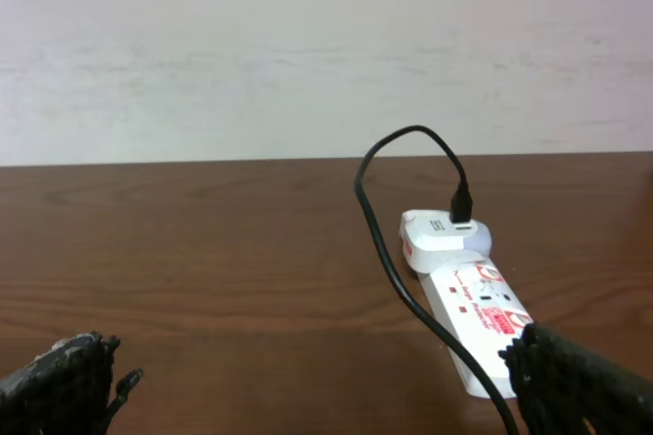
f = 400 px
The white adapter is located 24.6 centimeters from the end effector's fingertips.
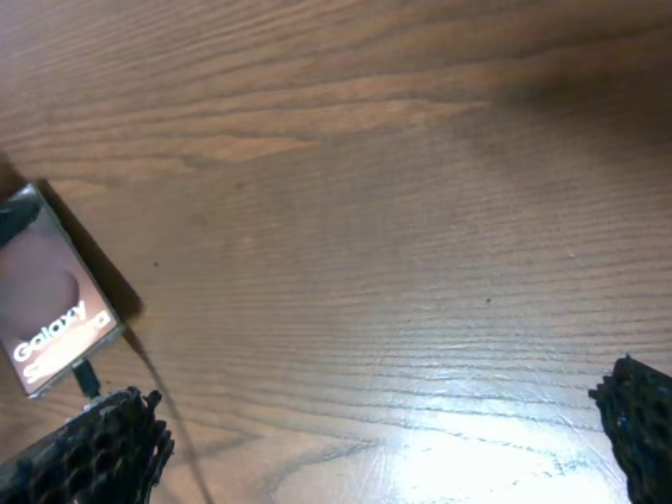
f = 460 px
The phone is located 33.5 centimeters from the end effector's fingertips.
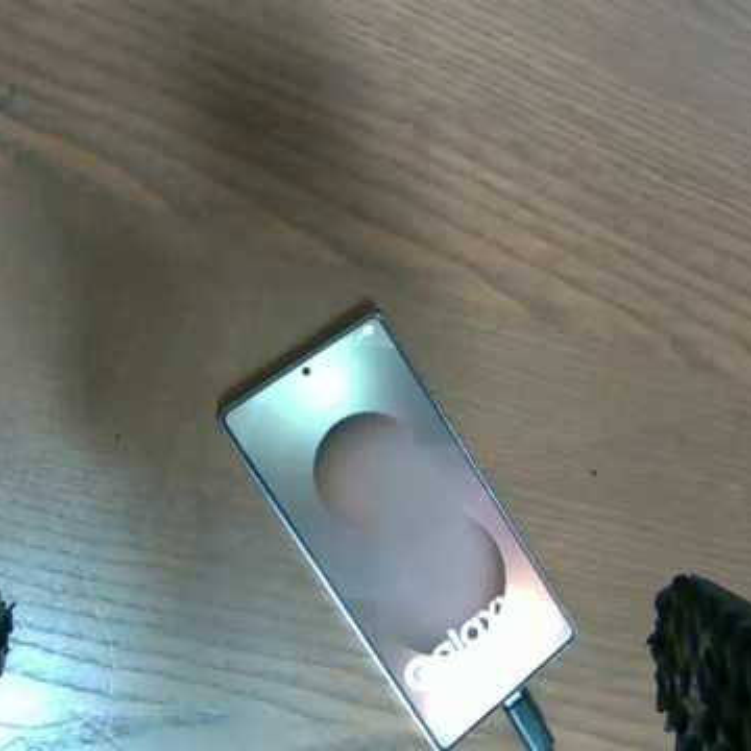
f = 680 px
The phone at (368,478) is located 17.1 centimeters from the end effector's fingertips.
